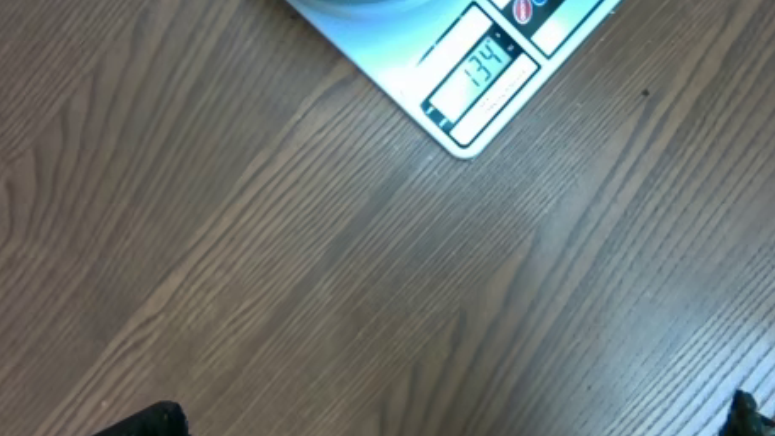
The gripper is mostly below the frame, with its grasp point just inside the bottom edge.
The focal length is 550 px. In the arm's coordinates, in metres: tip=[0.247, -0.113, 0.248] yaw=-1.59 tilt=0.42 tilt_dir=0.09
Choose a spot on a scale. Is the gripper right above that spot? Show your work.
Scale: at (462, 43)
Going straight down, the gripper lands at: (478, 277)
Gap right in the picture ~ -0.012 m
Gap up in the picture ~ 0.142 m
Picture right, in the arm's axes = (cos(yaw), sin(yaw)) = (cos(-1.59), sin(-1.59)) = (-0.019, -1.000)
Picture up, in the arm's axes = (-sin(yaw), cos(yaw)) = (1.000, -0.019)
Move = gap right * picture right + gap up * picture up = -0.012 * (-0.019, -1.000) + 0.142 * (1.000, -0.019) = (0.142, 0.009) m
Goal = tip + move = (0.247, -0.113) + (0.142, 0.009) = (0.389, -0.104) m
Distance to move = sqrt(0.142**2 + 0.009**2) = 0.142 m
Lined up (within 0.02 m)? 0.142 >= 0.02, so no
